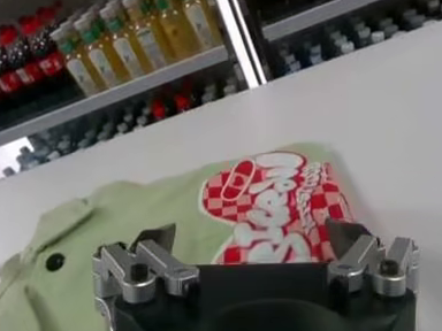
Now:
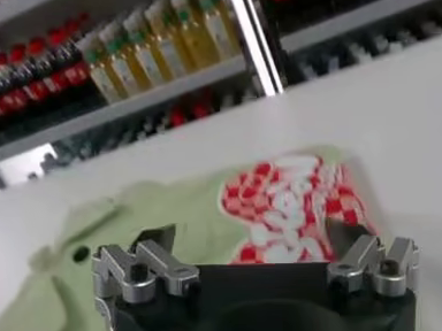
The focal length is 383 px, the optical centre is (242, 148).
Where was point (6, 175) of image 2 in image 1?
out of view
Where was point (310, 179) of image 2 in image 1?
[294, 178]
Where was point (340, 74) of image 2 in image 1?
[324, 64]
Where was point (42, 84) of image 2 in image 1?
[14, 75]
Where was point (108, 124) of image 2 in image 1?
[87, 116]
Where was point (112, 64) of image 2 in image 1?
[88, 55]
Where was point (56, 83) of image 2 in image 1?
[30, 74]
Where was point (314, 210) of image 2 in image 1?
[299, 208]
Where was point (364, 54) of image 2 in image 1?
[346, 43]
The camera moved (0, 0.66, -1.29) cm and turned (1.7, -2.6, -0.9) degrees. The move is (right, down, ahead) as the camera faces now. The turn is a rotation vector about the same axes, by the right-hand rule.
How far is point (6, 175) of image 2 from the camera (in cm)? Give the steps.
Match in image 1: out of view, so can't triangulate
Estimated depth ≈ 205.4 cm
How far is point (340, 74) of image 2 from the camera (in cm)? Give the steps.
Match in image 1: (324, 64)
Lens distortion: small
Corrected for the turn = (324, 64) rotated by (-1.7, 2.6, 0.9) degrees = (343, 76)
Parallax in x = 343 - 340 = 3 px, too small to triangulate
Estimated depth ≈ 49.1 cm
